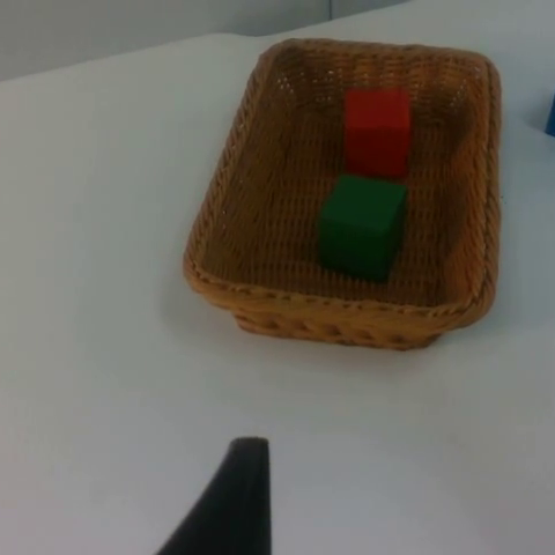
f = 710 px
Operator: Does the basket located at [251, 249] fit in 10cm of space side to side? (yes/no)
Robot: No.
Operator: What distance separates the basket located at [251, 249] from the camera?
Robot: Approximately 521mm.
